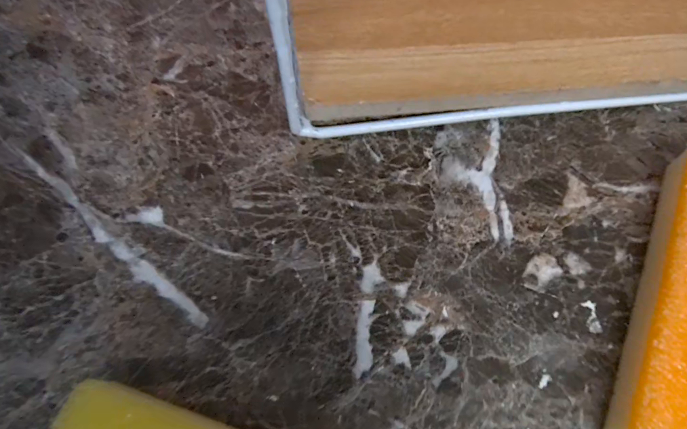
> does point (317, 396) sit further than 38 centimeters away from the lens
No.
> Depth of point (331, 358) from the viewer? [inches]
~6.3 inches.
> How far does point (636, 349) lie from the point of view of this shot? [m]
~0.143 meters.
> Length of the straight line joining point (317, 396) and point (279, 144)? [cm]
~9.1 centimeters.
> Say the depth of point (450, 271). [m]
~0.170 meters.
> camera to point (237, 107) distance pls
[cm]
~19.7 centimeters.
